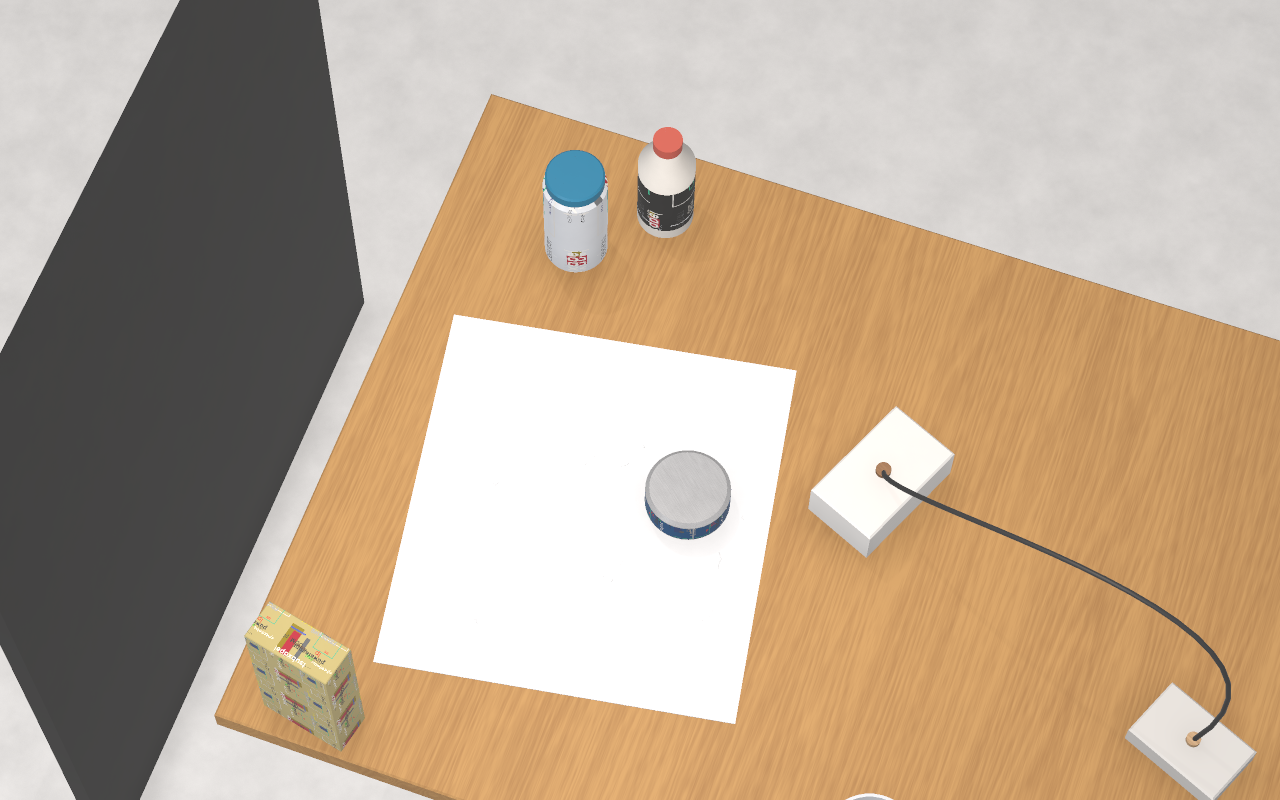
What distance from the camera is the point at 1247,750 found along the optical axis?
2.86 meters

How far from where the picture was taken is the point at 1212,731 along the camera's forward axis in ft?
9.40

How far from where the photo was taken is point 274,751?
352.4 cm

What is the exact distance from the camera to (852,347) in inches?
120.92

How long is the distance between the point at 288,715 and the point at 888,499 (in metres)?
0.62

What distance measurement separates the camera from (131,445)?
3036 mm

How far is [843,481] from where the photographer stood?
2.95 metres

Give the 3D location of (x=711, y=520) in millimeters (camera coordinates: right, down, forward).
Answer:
(70, 118, 2948)

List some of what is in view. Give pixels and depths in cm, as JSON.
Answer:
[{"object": "box", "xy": [305, 676], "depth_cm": 272.6}, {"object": "bottle", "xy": [666, 184], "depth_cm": 303.0}]

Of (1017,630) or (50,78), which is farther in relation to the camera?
(50,78)

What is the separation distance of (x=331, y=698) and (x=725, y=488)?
0.46m

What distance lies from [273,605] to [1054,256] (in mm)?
1433

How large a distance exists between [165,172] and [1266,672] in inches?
45.92

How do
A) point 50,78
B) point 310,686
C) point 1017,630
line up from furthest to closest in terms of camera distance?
point 50,78 → point 1017,630 → point 310,686

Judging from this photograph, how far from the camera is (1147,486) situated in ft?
9.86

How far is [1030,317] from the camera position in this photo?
10.134ft

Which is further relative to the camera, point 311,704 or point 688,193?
point 688,193

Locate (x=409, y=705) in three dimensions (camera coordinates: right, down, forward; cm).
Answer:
(-22.2, 29.4, 289.5)
